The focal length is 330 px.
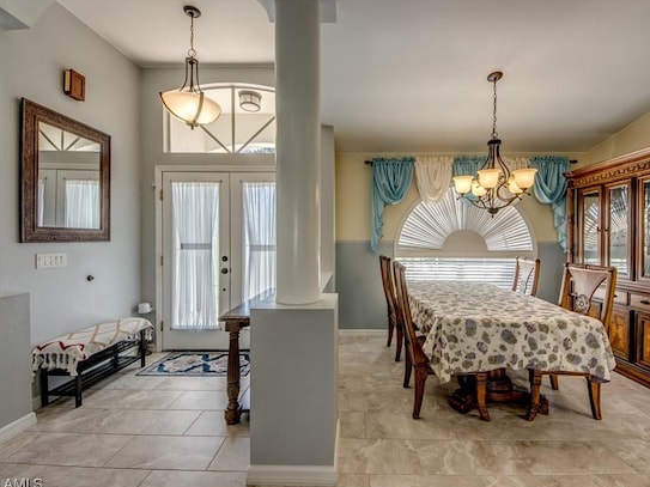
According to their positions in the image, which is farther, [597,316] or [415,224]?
[415,224]

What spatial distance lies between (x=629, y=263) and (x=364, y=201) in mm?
2845

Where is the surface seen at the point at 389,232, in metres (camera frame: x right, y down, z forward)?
(0.88, -0.15, 4.38)

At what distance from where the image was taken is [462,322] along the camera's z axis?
2060mm

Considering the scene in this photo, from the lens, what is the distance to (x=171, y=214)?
12.5 feet

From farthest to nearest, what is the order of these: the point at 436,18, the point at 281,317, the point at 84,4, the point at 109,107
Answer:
1. the point at 109,107
2. the point at 84,4
3. the point at 436,18
4. the point at 281,317

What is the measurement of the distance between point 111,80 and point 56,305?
223 cm

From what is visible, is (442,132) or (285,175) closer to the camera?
(285,175)

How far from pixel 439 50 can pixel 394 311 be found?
2.39 meters

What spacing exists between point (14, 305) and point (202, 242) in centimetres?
173

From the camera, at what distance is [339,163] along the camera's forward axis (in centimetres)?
444

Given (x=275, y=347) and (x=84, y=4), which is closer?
(x=275, y=347)

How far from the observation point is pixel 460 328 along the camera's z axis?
2.06 m

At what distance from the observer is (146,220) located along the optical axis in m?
3.85

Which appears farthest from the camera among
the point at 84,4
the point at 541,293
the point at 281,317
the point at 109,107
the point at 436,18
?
the point at 541,293

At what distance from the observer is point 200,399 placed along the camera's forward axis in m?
2.66

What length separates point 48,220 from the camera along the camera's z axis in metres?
2.76

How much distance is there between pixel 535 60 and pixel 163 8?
315 centimetres

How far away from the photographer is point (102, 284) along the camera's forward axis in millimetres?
3309

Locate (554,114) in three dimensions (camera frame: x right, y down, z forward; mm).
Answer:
(2477, -1390, 3386)

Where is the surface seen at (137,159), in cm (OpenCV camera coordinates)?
(-209, -94, 380)

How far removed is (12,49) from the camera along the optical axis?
250 cm

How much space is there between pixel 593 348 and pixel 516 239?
249cm
